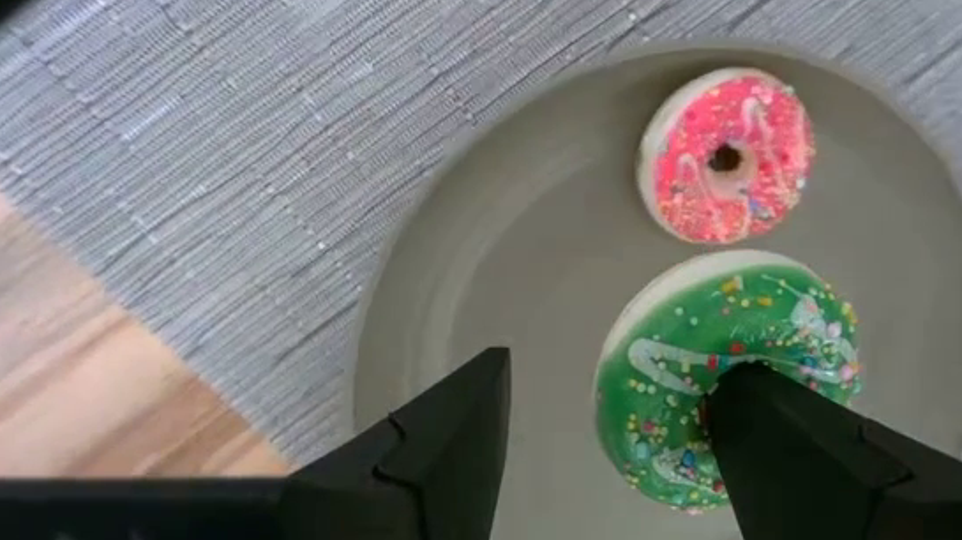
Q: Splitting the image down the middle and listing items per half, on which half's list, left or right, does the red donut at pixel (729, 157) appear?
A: right
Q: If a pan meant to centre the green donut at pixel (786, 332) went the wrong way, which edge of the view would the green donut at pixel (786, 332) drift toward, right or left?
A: right
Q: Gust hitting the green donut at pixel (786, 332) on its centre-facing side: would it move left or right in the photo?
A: right
